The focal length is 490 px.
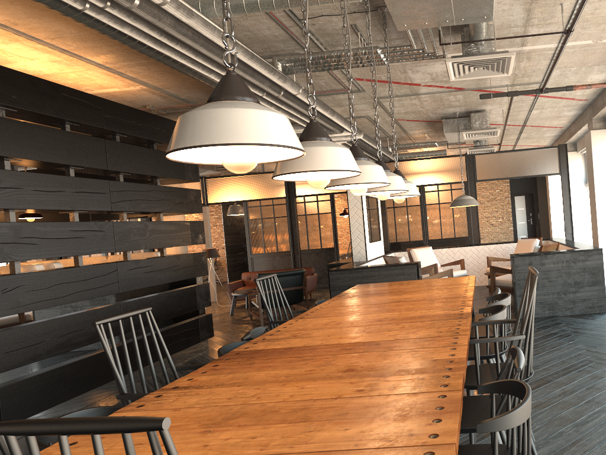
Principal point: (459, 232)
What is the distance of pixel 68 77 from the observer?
501cm

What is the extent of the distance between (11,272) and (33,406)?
1027 mm

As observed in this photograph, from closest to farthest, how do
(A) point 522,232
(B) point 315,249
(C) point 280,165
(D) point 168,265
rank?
1. (C) point 280,165
2. (D) point 168,265
3. (B) point 315,249
4. (A) point 522,232

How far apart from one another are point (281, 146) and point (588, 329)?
4.80 metres

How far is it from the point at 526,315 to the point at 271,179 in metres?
9.43

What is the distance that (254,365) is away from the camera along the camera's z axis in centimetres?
208

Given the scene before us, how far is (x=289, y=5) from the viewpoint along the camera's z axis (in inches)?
129

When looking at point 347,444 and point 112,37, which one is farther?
point 112,37

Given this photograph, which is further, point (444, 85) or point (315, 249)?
point (315, 249)

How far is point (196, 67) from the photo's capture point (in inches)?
156

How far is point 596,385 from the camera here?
146 inches

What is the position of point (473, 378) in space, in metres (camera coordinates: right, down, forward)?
(0.08, 0.80, 2.69)

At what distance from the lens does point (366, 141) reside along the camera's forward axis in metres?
7.81

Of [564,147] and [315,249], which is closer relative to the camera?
[564,147]

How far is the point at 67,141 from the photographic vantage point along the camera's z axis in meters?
4.17

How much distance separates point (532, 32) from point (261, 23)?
2481 millimetres

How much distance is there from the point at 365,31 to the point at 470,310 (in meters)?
2.90

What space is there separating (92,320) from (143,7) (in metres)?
2.84

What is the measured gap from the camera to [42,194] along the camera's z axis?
12.8 ft

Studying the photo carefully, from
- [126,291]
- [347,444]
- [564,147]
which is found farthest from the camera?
[564,147]

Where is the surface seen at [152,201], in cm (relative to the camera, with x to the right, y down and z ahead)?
(-324, -32, 519)

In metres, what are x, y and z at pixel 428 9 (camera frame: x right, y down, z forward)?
(-0.23, -1.61, 3.55)

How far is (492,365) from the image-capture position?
287 centimetres
